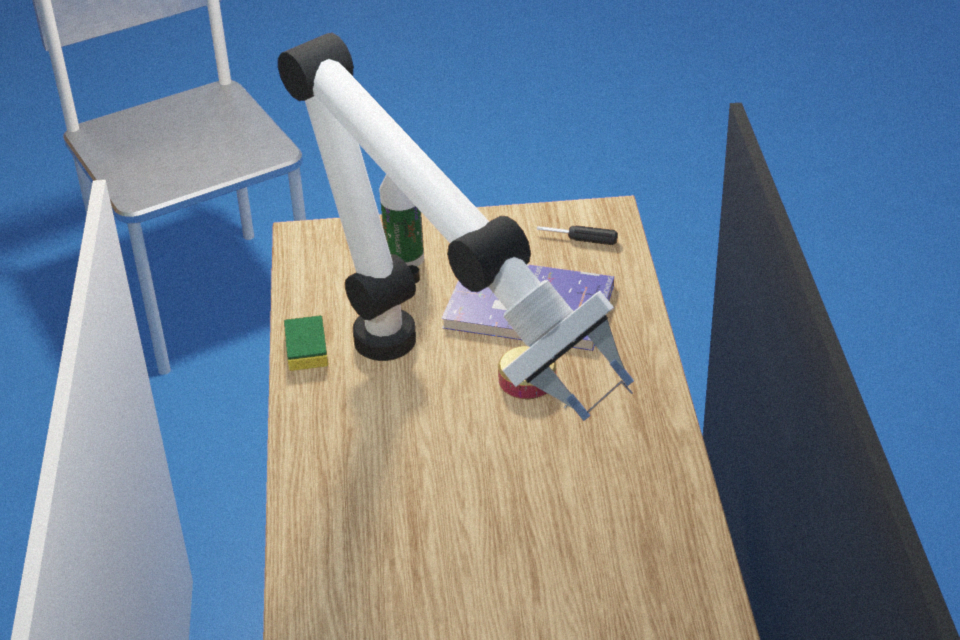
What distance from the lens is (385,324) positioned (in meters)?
2.335

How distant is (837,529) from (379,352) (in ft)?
2.310

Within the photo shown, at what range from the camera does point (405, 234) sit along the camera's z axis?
2485 millimetres

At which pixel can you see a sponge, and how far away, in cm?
(305, 343), 235.2 cm

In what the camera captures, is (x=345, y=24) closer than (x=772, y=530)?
No

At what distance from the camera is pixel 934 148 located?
430.9cm

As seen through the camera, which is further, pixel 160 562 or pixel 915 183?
pixel 915 183

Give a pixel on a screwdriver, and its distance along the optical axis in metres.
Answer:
(587, 234), 2.556 metres

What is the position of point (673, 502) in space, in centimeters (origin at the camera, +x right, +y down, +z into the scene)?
(25.9, 24.4, 211.8)

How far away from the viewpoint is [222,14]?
16.446ft

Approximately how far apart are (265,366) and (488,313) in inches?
54.78

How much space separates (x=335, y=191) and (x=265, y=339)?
62.05 inches

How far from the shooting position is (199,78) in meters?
4.713

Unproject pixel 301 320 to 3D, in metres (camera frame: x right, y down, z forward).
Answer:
(-0.269, 0.001, 2.394)

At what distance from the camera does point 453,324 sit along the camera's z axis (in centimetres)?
240.4

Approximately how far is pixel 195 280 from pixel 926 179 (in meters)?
1.927

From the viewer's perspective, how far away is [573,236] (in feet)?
8.407

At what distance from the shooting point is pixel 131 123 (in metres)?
3.669

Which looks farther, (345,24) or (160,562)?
(345,24)
